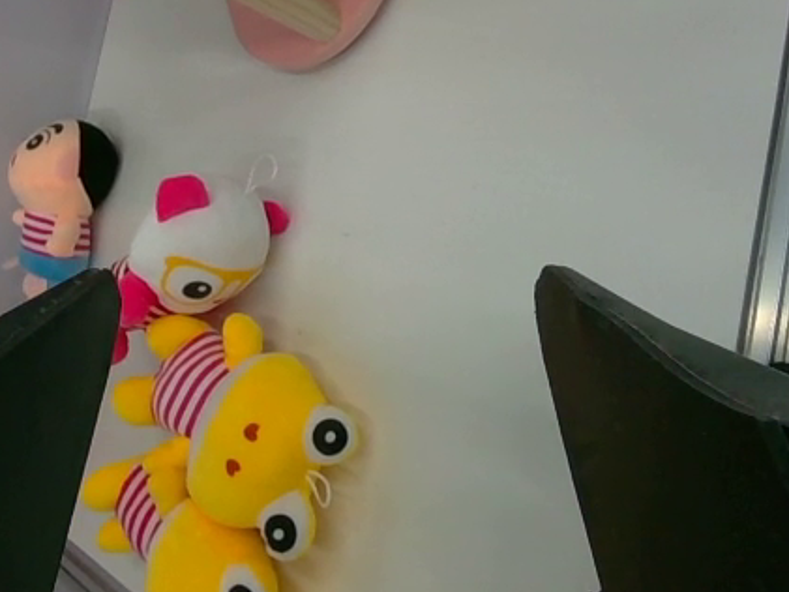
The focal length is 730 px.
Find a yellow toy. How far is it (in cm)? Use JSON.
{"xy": [253, 422], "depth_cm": 48.2}
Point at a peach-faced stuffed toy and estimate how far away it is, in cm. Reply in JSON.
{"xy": [66, 165], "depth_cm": 73.3}
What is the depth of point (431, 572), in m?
0.463
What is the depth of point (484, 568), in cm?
44.1
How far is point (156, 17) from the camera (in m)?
0.792
